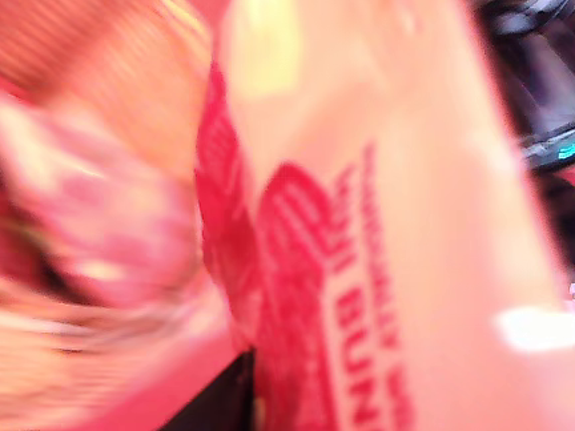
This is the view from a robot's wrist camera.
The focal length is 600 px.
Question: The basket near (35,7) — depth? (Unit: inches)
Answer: 12.3

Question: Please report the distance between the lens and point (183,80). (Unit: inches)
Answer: 11.7

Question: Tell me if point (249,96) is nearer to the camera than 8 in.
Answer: Yep.

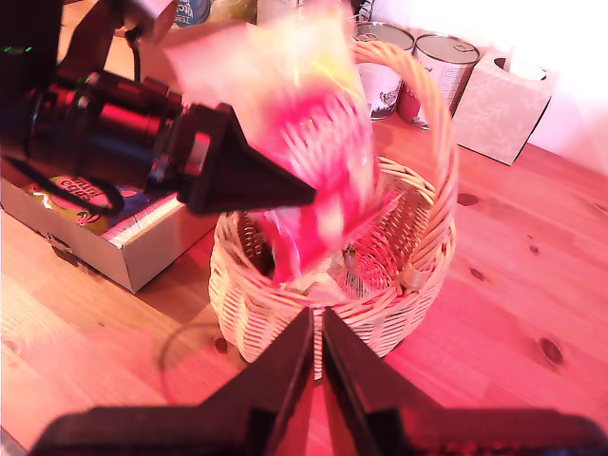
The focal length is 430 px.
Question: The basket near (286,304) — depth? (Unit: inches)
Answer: 11.8

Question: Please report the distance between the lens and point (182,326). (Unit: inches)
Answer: 16.1

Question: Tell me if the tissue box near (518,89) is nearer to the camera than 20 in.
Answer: Nope.

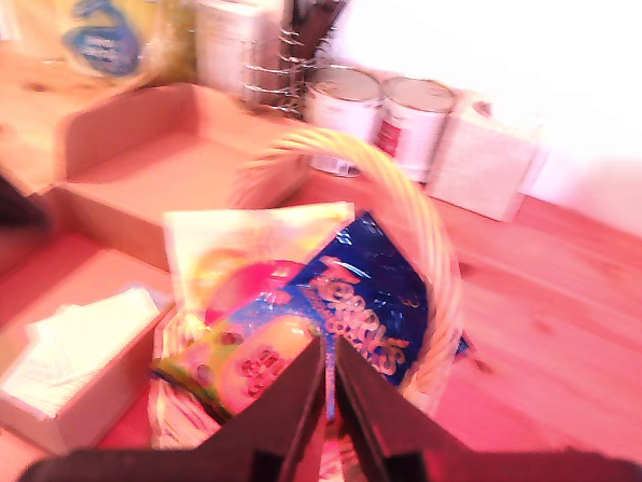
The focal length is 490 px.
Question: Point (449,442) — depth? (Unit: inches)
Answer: 3.2

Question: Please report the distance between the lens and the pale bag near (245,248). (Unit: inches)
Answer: 12.1

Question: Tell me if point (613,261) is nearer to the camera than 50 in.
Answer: Yep.

